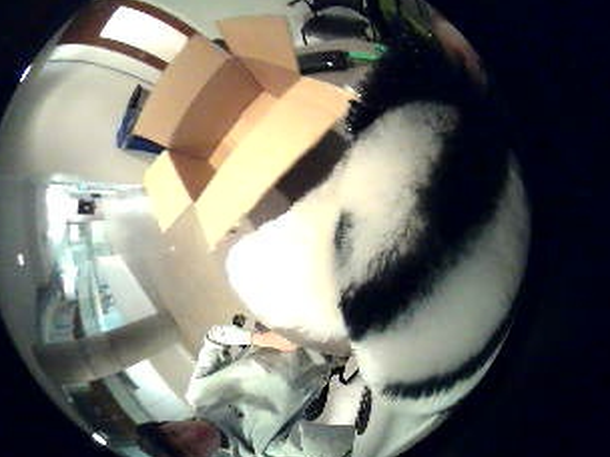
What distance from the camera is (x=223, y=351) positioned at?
0.52m

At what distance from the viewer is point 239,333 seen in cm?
52.8

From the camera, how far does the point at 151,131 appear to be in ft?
0.65

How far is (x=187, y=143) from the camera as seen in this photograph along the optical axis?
300 mm

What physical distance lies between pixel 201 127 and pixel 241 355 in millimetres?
867

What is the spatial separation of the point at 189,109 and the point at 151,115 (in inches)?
3.70

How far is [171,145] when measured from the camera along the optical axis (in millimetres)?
265

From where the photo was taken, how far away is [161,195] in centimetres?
24.5

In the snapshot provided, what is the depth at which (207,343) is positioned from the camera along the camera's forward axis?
19.49 inches

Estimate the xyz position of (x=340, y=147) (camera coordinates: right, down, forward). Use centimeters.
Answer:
(8.5, -17.9, 32.6)

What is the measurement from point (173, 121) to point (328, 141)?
0.37 meters

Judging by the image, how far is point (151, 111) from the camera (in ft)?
0.55

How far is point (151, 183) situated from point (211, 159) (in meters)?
0.20

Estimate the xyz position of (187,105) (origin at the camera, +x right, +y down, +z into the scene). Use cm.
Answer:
(-25.4, -29.1, 22.2)

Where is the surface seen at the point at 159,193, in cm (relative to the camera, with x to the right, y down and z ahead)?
(-32.4, -7.8, 24.6)

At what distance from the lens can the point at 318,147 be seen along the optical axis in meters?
0.34
